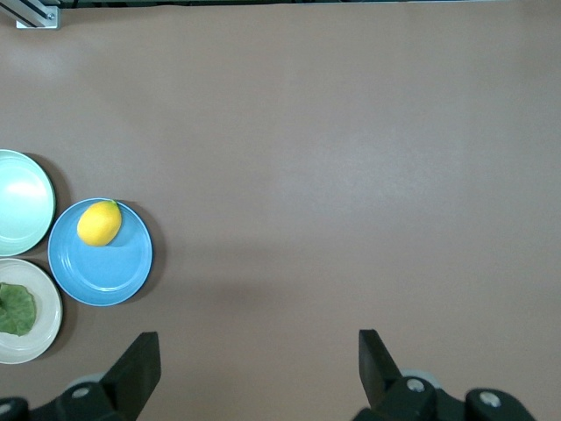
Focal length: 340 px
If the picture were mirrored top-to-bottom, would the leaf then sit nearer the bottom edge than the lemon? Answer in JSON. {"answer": "no"}
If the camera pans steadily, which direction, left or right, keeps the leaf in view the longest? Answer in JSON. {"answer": "left"}
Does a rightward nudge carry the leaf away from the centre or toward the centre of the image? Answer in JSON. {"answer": "toward the centre"}
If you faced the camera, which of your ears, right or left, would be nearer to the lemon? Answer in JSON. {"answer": "right"}
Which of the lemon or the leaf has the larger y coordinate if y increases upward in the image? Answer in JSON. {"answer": "the lemon"}
